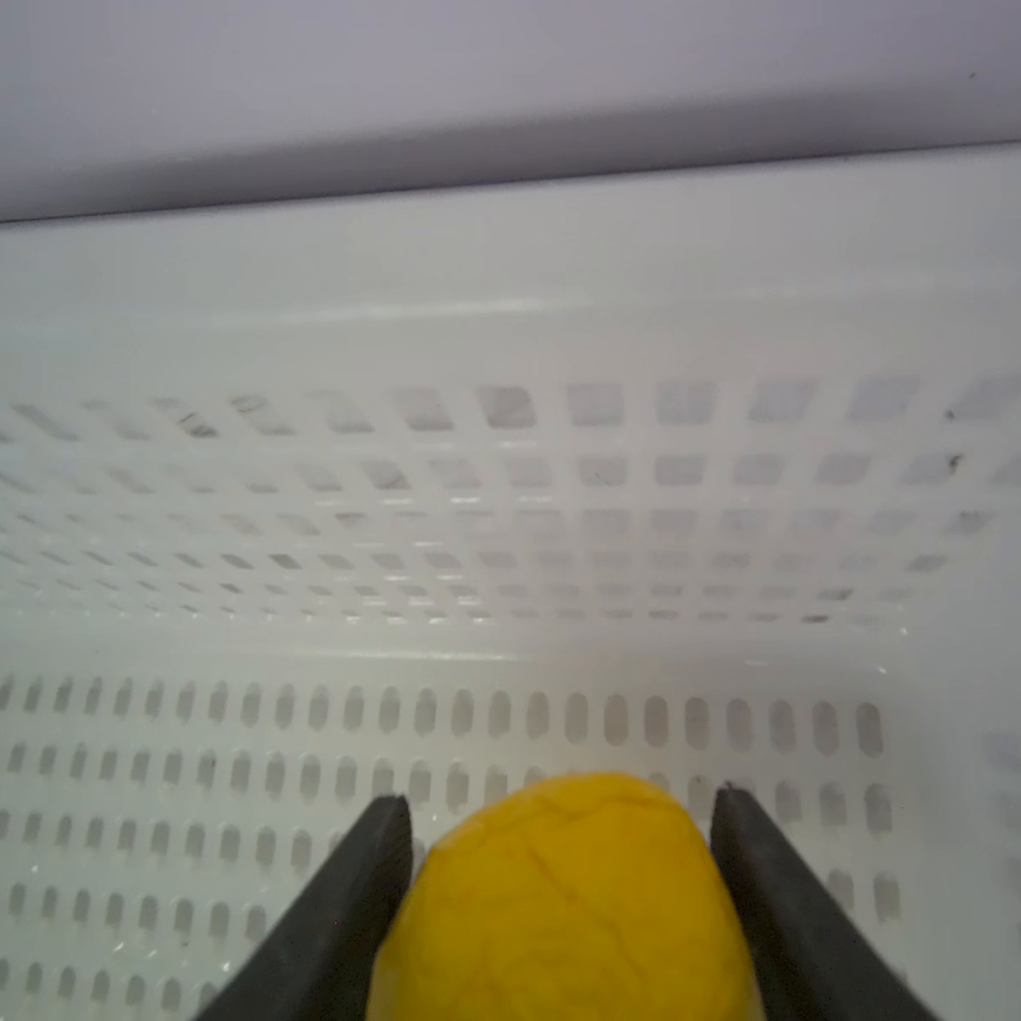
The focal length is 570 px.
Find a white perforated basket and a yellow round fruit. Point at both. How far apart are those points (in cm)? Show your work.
White perforated basket: at (858, 487), depth ≈ 8.3 cm
Yellow round fruit: at (568, 912), depth ≈ 7.1 cm
Offset in the image plane ≈ 6.5 cm
Depth offset = 8.3 − 7.1 = 1.2 cm
Total distance = √(offset in the image plane² + depth offset²) = √(6.5² + 1.2²) = 6.6 cm
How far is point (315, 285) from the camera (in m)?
0.064
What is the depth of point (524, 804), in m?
0.082
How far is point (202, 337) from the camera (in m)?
0.067
